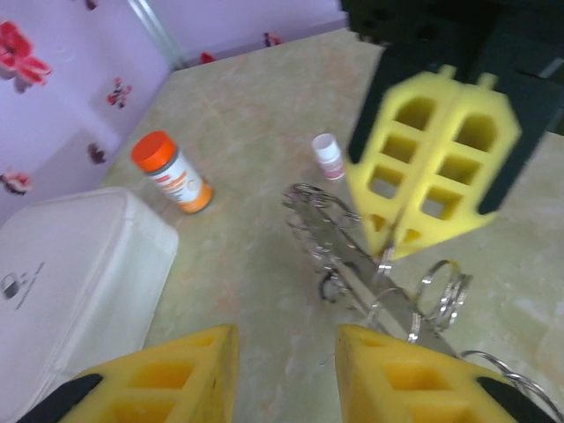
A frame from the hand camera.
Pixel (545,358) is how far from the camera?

9.4 inches.

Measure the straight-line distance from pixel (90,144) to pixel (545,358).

28.0 inches.

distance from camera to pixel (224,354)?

3.0 inches.

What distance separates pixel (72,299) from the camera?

12.9 inches.

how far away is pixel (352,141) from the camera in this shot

4.5 inches.

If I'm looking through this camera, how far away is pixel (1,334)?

13.1 inches.

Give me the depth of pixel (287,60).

24.6 inches.

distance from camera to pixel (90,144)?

25.2 inches.

